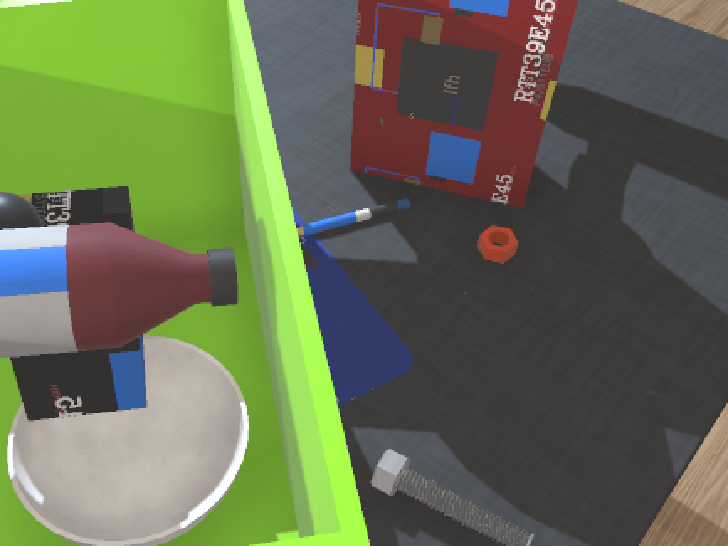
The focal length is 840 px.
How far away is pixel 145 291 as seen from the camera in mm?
397

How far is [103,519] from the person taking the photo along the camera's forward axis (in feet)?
1.633

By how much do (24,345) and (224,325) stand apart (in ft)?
0.757

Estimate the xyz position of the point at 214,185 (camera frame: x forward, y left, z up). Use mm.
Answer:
(635, 116, 67)

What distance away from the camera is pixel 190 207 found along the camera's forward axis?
64.6 cm

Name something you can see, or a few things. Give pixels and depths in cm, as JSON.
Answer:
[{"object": "box", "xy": [461, 42], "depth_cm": 61.6}, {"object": "nut", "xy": [501, 239], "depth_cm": 68.1}, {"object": "pen", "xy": [353, 217], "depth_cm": 68.5}, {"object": "bolt", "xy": [444, 501], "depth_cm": 51.3}]

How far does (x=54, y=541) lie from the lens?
49.3 cm

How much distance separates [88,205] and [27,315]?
0.152 m

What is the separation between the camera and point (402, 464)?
52.0 cm

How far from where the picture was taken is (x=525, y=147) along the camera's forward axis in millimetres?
667

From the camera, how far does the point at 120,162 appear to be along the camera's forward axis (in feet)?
1.961

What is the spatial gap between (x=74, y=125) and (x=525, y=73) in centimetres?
32.4

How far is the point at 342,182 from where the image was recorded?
72.5cm

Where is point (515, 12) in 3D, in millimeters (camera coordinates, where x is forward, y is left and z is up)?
(589, -102, 178)
